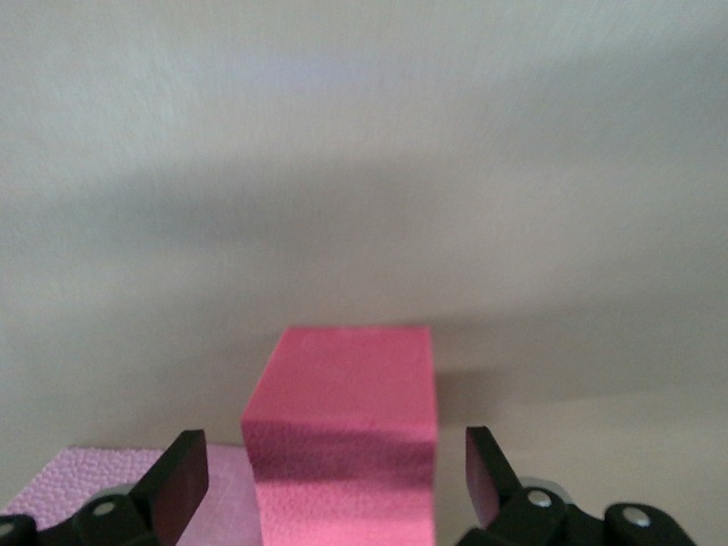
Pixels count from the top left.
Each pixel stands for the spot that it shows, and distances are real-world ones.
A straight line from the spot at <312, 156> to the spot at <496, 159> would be 6.6 cm long.
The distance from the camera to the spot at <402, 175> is 16.1 cm.
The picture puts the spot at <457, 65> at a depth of 14.7 cm.
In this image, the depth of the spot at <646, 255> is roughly 16.3 cm.
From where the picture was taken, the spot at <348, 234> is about 17.1 cm away.
